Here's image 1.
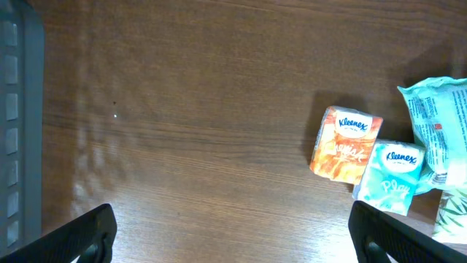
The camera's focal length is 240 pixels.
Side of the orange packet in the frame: right.
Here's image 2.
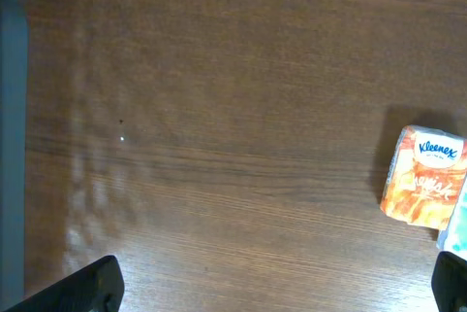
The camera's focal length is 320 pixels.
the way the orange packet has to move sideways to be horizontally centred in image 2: left.
